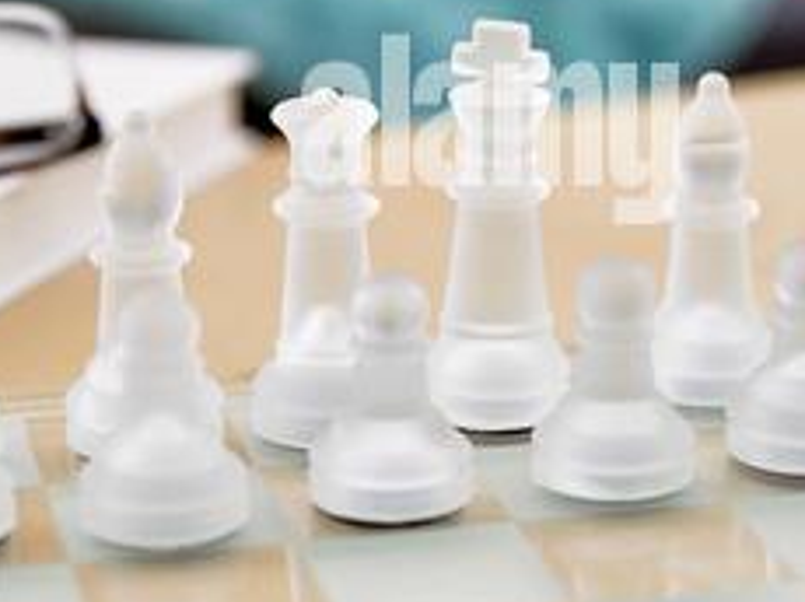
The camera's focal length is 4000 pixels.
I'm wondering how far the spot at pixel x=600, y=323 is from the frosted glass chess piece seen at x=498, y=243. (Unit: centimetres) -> Just about 5.0 cm.
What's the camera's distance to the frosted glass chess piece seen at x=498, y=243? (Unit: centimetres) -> 68.3 cm.
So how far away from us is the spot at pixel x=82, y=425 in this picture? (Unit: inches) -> 26.0 in from the camera.
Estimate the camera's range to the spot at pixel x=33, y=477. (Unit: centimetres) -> Maybe 65.3 cm.
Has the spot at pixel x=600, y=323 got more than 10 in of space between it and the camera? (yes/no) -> yes
